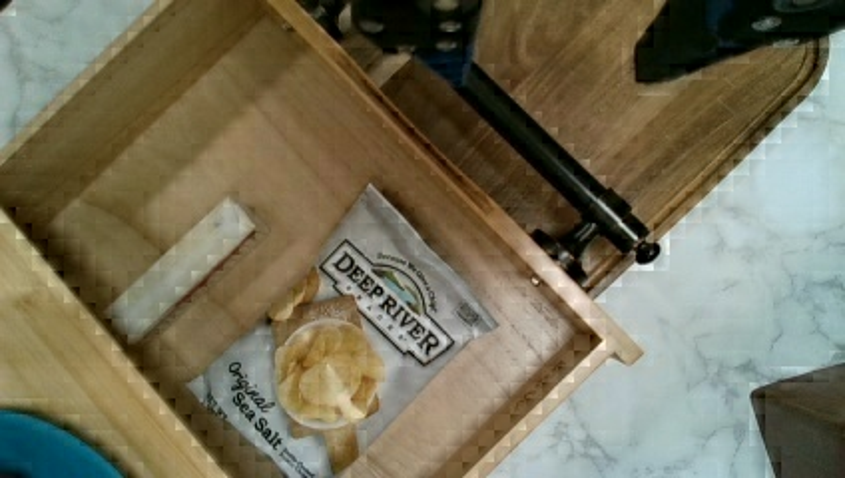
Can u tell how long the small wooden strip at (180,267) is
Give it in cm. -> 11.6
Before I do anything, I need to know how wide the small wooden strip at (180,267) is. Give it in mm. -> 31
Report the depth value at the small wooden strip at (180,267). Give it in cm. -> 42.1
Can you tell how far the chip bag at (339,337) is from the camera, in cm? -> 40.5
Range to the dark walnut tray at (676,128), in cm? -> 45.0
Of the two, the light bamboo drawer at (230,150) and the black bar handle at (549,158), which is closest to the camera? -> black bar handle
